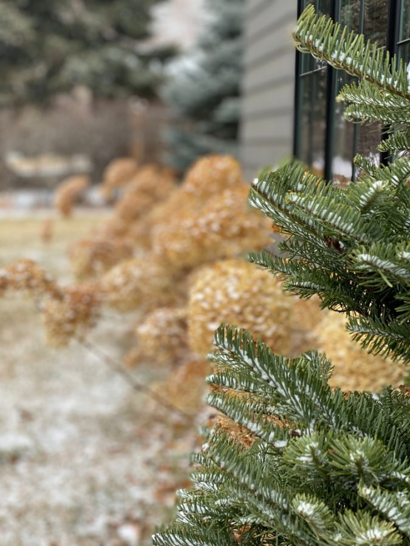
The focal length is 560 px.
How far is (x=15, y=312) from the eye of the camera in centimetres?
495

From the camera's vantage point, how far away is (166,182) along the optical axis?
4.80m

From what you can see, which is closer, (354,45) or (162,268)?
(354,45)

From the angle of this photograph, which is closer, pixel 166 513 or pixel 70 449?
pixel 166 513

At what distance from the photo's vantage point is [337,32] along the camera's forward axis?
67 centimetres

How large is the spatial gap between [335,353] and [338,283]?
2.71 feet

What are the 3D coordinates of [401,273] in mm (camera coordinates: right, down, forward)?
(216, 0, 616)

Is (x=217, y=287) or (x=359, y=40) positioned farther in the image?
(x=217, y=287)

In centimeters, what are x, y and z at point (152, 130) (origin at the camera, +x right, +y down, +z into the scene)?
(-110, -301, 1184)

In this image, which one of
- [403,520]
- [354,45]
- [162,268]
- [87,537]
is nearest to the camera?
[403,520]

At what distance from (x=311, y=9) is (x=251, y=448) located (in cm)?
57

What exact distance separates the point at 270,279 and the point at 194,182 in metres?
1.17

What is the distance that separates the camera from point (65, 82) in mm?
12180

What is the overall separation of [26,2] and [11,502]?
1200cm

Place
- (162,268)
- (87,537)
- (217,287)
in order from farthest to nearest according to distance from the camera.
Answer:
1. (162,268)
2. (87,537)
3. (217,287)

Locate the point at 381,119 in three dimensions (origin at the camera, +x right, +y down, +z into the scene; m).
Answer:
(0.22, -0.19, 0.70)

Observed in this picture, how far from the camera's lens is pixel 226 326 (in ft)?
2.47

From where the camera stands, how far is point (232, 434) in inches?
34.2

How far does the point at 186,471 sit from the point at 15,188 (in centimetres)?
1006

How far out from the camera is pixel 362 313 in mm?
759

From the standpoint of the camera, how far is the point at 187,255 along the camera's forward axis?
7.81 feet

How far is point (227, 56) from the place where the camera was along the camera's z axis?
857cm

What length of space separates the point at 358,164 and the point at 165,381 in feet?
9.14
